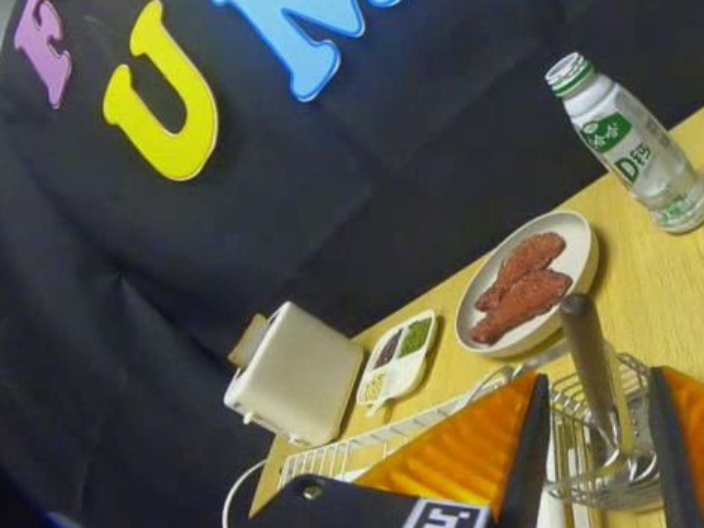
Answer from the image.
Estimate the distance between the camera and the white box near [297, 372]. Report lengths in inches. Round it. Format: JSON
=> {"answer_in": 28}
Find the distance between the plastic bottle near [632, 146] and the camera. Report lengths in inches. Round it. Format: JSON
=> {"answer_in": 12}
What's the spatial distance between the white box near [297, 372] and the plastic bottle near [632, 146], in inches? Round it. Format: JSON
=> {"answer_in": 23}
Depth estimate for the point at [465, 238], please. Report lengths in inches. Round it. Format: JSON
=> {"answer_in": 29}
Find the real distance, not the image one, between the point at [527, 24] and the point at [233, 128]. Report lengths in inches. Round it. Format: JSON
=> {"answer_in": 20}
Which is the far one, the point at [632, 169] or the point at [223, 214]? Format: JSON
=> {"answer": "point at [223, 214]"}
